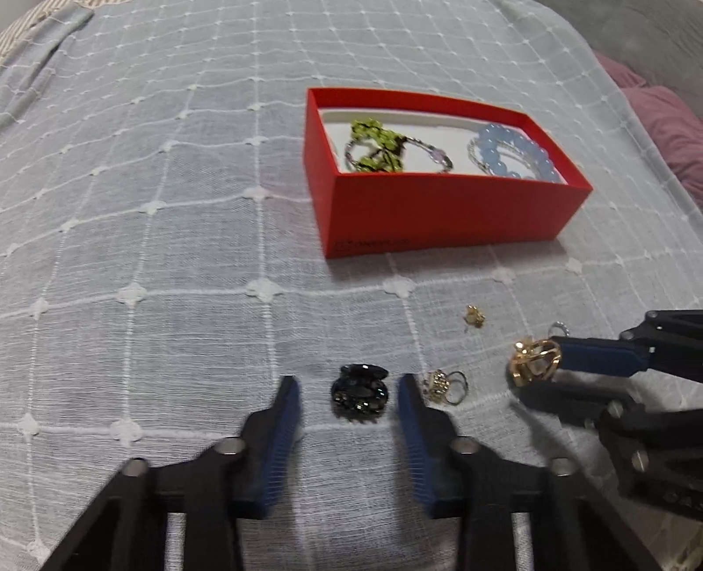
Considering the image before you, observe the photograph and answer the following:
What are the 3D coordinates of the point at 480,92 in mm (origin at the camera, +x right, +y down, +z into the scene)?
(185, -291, 371)

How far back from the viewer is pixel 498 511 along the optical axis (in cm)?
5.3

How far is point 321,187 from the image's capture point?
0.515 ft

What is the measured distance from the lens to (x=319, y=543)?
0.098 m

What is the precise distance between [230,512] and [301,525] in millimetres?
62

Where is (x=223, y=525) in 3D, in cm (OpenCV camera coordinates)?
(-2.6, 4.8, 5.0)

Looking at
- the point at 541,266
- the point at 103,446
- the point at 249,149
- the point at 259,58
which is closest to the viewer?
the point at 103,446

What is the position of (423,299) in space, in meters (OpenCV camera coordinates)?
(0.038, 0.002, 0.169)

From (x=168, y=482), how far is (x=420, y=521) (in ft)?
0.322

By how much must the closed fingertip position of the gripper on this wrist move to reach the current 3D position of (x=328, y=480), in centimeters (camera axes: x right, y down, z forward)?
(-0.9, 4.0, -1.7)

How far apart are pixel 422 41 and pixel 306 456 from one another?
0.654 metres

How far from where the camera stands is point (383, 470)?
0.388 feet

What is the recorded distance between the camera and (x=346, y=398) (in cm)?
12.4

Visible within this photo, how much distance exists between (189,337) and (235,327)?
0.91 inches

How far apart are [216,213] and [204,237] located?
20 millimetres

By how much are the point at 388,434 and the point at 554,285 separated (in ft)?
0.495

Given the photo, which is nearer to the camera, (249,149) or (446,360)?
(446,360)

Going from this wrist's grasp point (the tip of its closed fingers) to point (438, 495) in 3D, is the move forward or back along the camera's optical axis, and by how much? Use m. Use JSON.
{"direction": "back", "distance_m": 0.066}

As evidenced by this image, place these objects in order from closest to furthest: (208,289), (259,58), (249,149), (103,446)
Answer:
(103,446) < (208,289) < (249,149) < (259,58)

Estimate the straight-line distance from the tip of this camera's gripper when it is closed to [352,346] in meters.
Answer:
0.022

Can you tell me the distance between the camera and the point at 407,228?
0.548 feet

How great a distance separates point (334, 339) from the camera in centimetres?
15.0

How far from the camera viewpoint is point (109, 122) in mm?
238

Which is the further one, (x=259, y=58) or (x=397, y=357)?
(x=259, y=58)

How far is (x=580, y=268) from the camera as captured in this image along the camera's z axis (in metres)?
0.199

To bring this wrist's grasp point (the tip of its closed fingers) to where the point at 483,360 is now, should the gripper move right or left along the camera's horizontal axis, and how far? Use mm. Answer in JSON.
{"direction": "right", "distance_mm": 68}

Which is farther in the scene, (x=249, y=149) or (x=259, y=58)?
(x=259, y=58)
